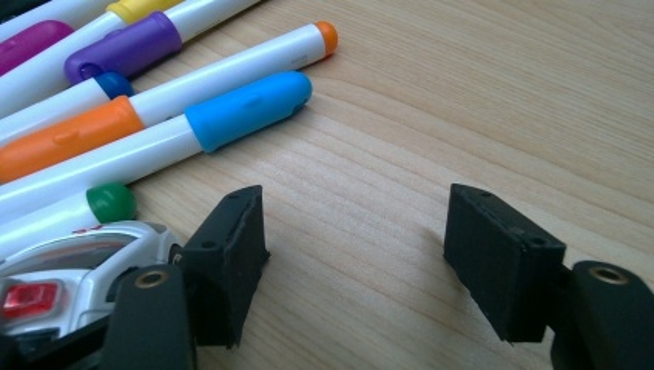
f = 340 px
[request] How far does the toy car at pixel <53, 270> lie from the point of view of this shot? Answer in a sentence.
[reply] From the lens, the toy car at pixel <53, 270> is about 71 mm away.
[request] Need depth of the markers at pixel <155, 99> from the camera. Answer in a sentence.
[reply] The markers at pixel <155, 99> have a depth from the camera of 120 mm.
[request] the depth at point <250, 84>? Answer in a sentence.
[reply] Point <250, 84> sits 126 mm from the camera.
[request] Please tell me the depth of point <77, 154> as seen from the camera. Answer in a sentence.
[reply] The distance from the camera to point <77, 154> comes out to 110 mm.
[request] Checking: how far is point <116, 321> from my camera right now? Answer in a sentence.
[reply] Point <116, 321> appears at a camera distance of 50 mm.
